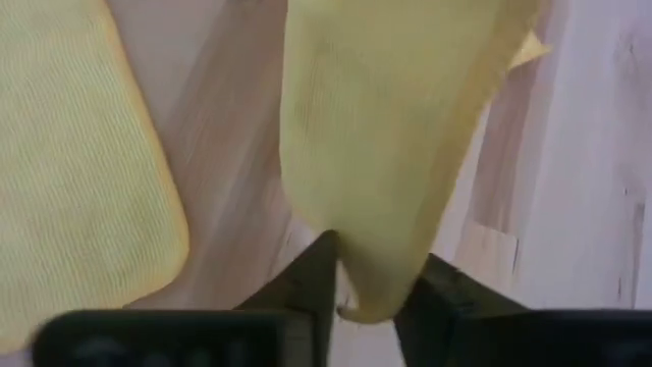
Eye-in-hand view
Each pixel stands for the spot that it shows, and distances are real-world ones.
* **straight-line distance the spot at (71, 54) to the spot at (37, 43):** 15 mm
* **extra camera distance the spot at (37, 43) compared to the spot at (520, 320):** 118 mm
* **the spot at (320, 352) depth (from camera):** 68 mm
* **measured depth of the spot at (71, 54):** 161 mm
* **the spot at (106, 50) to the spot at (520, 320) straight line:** 203 mm
